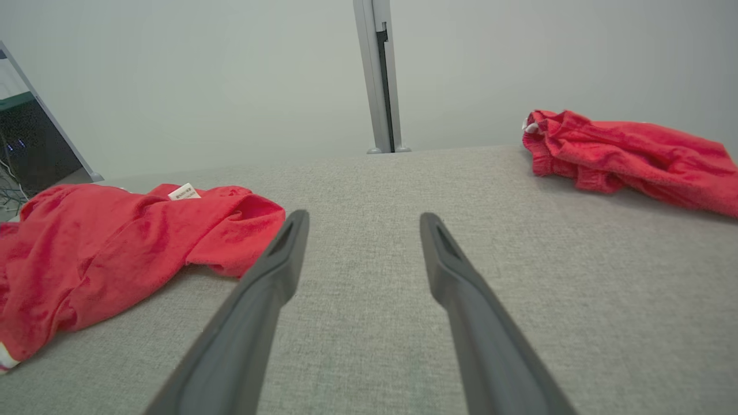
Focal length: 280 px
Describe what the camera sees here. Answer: Two crumpled pieces of red fabric lie on a flat grey surface, one on the left and one at the upper right. Two dark grey gripper fingers reach in from the bottom of the view. Behind the surface are pale panels with a metal upright between them.
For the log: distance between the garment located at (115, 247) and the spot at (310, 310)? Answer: 15.2 centimeters.
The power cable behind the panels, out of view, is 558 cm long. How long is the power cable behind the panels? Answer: 558 cm
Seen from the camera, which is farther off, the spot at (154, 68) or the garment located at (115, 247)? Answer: The spot at (154, 68).
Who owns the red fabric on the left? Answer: The photo can't tell me that.
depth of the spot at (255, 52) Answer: 61.4 centimeters.
